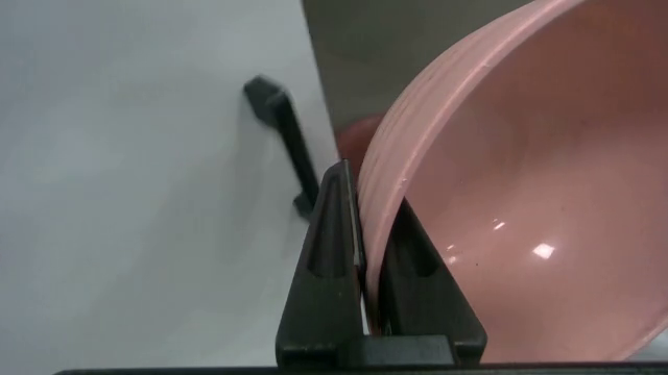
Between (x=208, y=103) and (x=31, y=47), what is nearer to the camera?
(x=31, y=47)

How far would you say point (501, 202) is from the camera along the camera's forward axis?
0.154 m

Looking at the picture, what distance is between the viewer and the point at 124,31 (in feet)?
0.330

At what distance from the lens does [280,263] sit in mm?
221

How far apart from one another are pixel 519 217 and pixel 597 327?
0.174ft

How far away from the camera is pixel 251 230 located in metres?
0.185

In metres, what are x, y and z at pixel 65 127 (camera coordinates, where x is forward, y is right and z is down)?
(0.102, -0.081, -0.020)

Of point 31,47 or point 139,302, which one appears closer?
point 31,47

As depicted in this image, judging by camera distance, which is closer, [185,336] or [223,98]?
[223,98]

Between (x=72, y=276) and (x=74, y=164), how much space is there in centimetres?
4.7

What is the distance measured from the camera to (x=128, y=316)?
0.509 ft

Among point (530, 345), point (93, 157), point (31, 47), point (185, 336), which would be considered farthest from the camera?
point (185, 336)

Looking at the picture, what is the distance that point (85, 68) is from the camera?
0.098 m

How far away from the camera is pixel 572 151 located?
145mm

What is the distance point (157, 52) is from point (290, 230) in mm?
126

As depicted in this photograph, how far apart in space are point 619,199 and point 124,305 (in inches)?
8.64

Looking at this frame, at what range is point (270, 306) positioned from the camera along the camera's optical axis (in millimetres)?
242

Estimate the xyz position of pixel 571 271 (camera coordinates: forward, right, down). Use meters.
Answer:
(0.149, 0.105, 0.035)

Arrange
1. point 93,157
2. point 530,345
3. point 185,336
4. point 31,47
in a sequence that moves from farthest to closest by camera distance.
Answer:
1. point 185,336
2. point 530,345
3. point 93,157
4. point 31,47

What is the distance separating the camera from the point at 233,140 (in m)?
0.148

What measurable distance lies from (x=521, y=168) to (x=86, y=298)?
7.49 inches

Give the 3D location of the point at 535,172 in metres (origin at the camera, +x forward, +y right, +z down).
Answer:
(0.151, 0.090, -0.009)

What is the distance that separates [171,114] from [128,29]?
0.099 ft
